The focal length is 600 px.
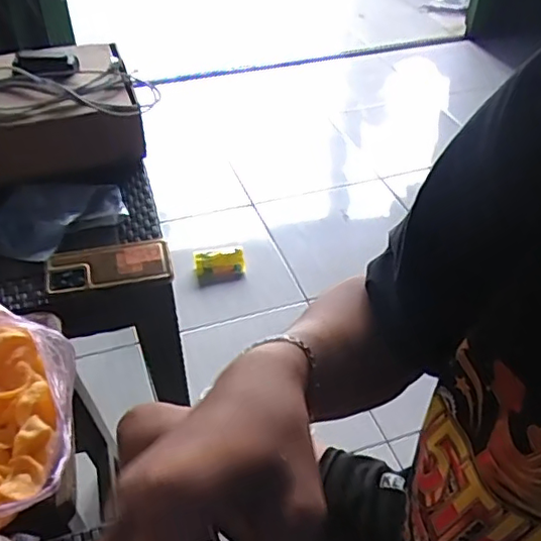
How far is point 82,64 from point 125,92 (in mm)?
120

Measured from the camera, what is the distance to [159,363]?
0.868 m

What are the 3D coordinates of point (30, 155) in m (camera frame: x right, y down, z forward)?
(-0.373, -0.177, 0.923)

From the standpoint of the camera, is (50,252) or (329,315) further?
(50,252)

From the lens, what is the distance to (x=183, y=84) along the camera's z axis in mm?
1958

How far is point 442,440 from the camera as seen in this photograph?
1.062 ft

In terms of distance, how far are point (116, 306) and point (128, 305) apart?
17 millimetres

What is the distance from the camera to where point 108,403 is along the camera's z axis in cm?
129.1

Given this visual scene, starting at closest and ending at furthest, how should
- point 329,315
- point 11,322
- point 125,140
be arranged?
point 329,315, point 11,322, point 125,140

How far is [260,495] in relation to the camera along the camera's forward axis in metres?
0.220

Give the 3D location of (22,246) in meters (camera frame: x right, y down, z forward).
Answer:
(-0.350, -0.033, 0.833)

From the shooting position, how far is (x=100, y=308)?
79.0 cm

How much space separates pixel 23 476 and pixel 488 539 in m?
0.425

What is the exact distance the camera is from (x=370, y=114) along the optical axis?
2.551m

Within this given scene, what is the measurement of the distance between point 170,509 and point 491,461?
0.518ft

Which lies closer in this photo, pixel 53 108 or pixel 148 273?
pixel 148 273

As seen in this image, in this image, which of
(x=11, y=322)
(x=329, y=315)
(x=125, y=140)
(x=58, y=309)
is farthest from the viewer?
(x=125, y=140)

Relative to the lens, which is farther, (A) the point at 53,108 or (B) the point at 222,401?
(A) the point at 53,108

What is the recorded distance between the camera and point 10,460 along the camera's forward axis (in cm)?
55.8

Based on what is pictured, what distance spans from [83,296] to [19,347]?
154mm

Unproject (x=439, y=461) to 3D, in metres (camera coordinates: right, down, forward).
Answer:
(0.092, 0.105, 0.325)

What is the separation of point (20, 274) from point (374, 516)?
0.555 m

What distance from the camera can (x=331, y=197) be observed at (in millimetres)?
2674
